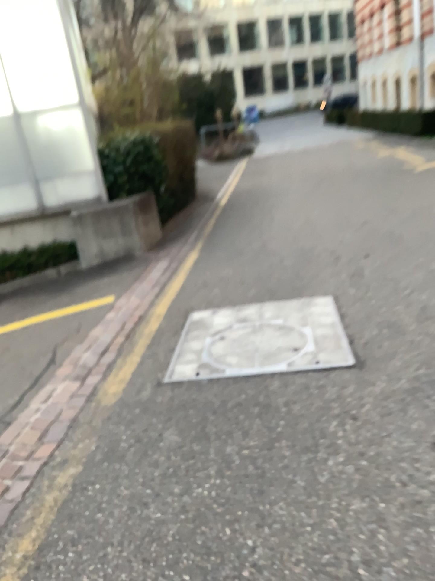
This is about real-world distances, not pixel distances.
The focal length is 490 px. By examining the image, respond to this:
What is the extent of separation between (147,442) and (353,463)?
3.09 feet

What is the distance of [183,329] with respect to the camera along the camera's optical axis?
11.5 ft

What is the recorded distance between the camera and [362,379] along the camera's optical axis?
8.25 feet

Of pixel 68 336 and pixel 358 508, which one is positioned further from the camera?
pixel 68 336

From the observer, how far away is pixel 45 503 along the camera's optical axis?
2033mm

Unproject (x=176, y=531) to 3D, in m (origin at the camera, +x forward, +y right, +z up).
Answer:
(1.78, -0.14, -0.89)

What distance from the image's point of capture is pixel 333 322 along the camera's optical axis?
320 cm

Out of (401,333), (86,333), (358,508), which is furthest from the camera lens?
(86,333)

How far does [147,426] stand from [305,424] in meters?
0.78

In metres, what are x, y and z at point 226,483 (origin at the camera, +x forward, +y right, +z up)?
(1.96, 0.04, -0.80)

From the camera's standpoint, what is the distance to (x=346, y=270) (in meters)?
4.18

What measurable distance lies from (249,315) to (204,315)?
36cm

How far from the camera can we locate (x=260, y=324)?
3348mm

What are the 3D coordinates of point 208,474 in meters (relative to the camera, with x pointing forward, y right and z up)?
(2.03, -0.03, -0.79)

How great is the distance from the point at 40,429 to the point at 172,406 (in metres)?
0.69

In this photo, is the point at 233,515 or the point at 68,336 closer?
the point at 233,515

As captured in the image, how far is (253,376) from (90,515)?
1128mm

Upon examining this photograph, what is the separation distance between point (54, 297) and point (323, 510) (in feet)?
12.3

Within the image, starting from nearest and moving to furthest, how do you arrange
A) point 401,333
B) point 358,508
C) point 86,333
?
point 358,508
point 401,333
point 86,333

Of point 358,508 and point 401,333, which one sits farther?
point 401,333

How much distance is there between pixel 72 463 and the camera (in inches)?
88.8

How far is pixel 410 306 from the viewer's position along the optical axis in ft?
10.7

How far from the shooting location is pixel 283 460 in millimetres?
2027
